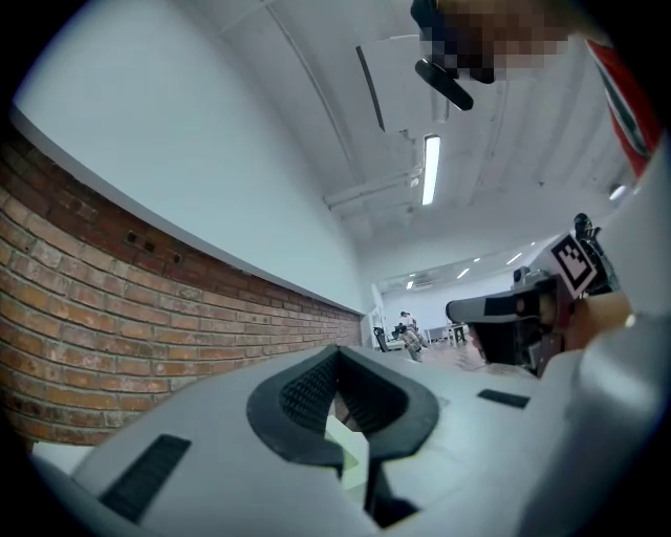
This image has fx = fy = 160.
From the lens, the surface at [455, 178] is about 2.40 metres away.
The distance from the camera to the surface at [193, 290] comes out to 0.52 metres.
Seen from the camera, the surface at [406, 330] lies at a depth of 3.87 metres.
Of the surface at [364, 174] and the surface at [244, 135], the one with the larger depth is the surface at [364, 174].
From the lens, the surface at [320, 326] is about 1.51 metres away.
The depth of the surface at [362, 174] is 2.34 metres.
